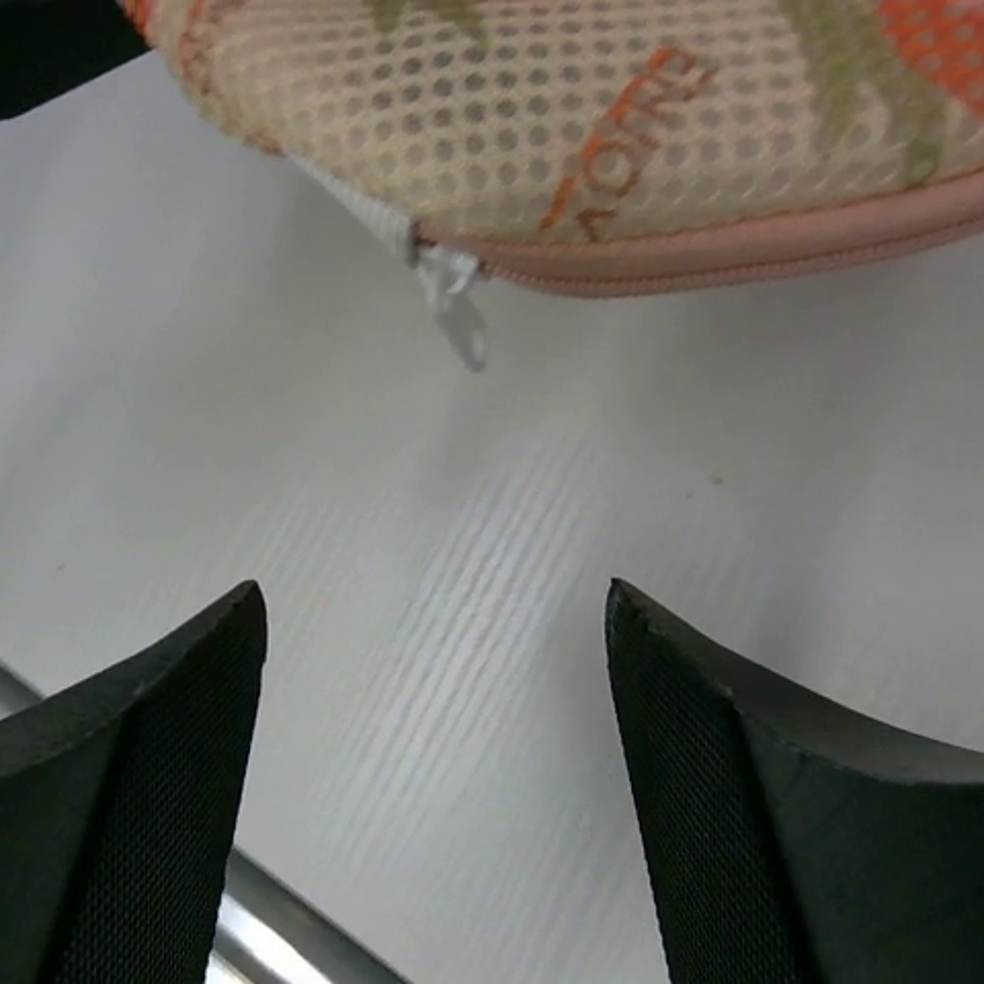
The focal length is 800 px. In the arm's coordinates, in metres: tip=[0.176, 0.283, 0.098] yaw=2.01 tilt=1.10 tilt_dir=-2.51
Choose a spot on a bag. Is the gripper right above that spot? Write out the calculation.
Bag: pixel (611, 101)
Where the gripper would land: (544, 624)
Error right in the picture ~ 0.045 m
Error up in the picture ~ 0.049 m
Picture right, in the arm's axes = (cos(yaw), sin(yaw)) = (cos(2.01), sin(2.01)) = (-0.425, 0.905)
Picture up, in the arm's axes = (-sin(yaw), cos(yaw)) = (-0.905, -0.425)
Move = error right * picture right + error up * picture up = 0.045 * (-0.425, 0.905) + 0.049 * (-0.905, -0.425) = (-0.063, 0.020) m
New position = tip + move = (0.176, 0.283) + (-0.063, 0.020) = (0.113, 0.303) m
Length of the move = sqrt((-0.063)**2 + 0.020**2) = 0.066 m
Lined up (within 0.02 m)? 0.066 >= 0.02, so no
